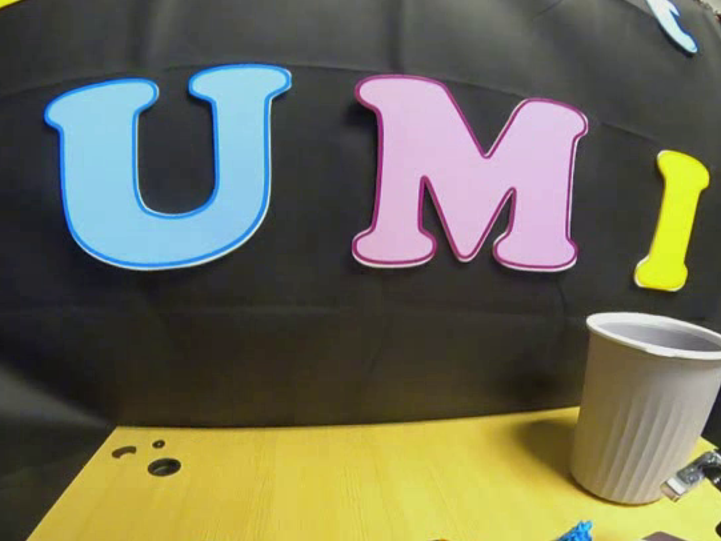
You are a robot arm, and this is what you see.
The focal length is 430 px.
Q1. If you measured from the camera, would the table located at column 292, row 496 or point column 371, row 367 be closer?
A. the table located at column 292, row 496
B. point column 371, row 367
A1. A

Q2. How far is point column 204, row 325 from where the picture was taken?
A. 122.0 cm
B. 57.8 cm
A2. B

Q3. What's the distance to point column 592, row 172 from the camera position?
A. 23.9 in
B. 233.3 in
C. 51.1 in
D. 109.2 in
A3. A

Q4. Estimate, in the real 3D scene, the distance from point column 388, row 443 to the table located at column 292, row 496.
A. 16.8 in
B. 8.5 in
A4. B

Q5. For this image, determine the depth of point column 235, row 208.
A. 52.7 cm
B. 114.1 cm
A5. A

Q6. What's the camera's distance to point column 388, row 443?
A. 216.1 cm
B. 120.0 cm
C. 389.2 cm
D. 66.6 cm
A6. D

